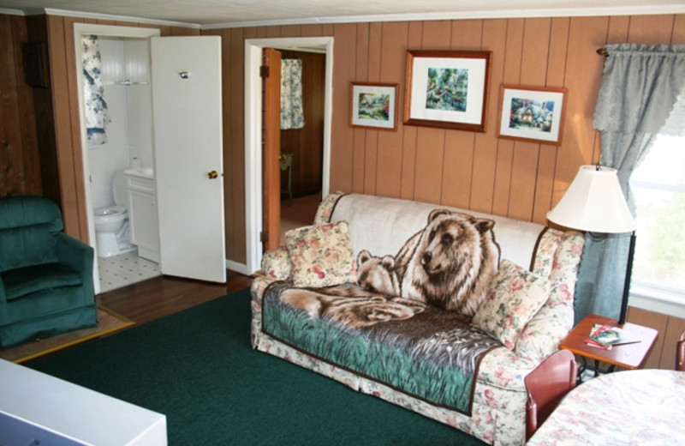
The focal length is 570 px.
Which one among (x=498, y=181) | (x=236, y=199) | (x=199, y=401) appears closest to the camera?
(x=199, y=401)

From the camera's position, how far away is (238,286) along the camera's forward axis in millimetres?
4965

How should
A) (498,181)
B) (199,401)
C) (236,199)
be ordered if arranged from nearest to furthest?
(199,401) → (498,181) → (236,199)

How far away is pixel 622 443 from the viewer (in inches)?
70.0

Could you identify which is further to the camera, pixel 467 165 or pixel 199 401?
pixel 467 165

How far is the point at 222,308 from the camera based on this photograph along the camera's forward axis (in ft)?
14.6

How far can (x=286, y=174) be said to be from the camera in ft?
25.9

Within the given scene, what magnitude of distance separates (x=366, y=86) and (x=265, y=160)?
49.8 inches

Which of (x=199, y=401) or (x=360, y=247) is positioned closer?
(x=199, y=401)

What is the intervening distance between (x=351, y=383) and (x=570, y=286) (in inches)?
52.9

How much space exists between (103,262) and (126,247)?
1.23ft

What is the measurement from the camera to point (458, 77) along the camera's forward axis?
12.4 feet

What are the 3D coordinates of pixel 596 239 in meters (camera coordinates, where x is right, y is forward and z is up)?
(1.46, 3.31, -0.10)

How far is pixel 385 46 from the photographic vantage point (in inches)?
161

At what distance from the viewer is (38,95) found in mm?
4445

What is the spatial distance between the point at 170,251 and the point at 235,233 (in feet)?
1.94

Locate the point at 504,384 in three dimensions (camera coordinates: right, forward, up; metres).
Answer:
(0.77, 2.71, -0.76)

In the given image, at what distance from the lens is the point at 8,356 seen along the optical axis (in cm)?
359

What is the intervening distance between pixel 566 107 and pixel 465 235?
37.7 inches

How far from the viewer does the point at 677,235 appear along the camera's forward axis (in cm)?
323

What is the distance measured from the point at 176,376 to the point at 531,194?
8.02 feet

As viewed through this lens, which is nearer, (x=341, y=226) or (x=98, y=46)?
(x=341, y=226)

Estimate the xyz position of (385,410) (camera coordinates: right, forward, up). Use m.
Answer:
(0.23, 3.12, -1.02)
